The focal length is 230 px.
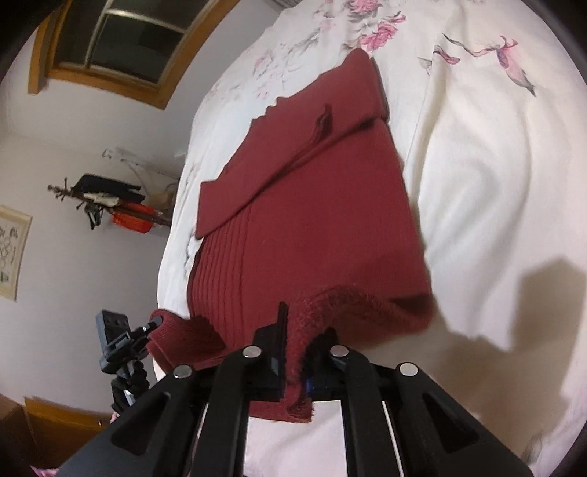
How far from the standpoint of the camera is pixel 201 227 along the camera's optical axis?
509 mm

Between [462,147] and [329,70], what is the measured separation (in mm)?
305

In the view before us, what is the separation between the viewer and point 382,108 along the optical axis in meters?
0.206

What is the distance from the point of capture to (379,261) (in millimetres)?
179

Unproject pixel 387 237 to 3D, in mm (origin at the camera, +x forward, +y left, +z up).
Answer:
(177, -78, 11)

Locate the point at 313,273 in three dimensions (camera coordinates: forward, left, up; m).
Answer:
(0.232, -0.021, -0.023)

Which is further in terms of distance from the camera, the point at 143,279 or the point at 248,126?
the point at 143,279

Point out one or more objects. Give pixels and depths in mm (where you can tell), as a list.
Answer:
- wall rack (142, 211): 1896 mm
- wood-framed window (121, 40)
- paper wall calendar (11, 253)

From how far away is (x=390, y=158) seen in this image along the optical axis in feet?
0.607

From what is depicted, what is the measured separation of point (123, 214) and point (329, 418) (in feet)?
7.811

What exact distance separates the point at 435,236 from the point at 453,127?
4.15 inches

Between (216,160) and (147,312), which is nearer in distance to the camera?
(216,160)

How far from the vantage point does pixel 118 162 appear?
1.906 metres

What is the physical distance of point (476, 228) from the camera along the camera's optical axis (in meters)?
0.126

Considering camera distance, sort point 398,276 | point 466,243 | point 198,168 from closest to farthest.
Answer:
point 466,243 → point 398,276 → point 198,168

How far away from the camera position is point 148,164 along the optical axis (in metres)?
2.224

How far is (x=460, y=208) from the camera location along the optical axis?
136 mm

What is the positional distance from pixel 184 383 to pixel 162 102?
2.457 meters
